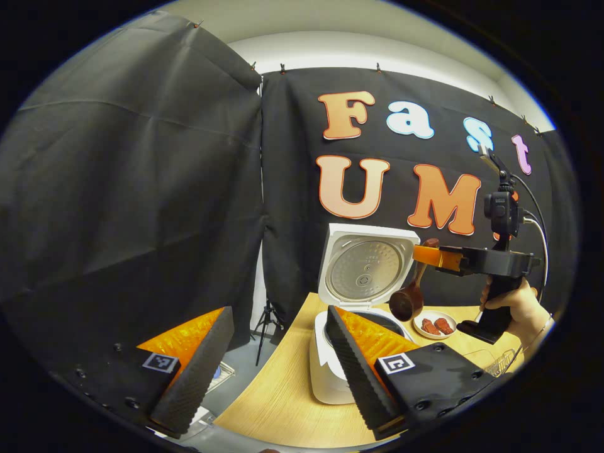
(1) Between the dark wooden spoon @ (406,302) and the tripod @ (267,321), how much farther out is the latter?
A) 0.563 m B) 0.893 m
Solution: B
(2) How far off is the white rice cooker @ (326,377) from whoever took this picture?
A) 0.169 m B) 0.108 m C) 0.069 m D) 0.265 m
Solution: D
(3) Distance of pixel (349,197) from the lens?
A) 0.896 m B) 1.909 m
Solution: A
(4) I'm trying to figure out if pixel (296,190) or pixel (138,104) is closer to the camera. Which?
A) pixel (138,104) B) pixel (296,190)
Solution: A
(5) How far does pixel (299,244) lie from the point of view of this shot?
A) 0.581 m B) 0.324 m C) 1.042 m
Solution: C
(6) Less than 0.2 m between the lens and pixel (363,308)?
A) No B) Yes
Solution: A
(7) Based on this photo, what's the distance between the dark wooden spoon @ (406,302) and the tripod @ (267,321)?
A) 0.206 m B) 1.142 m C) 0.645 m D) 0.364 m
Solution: B
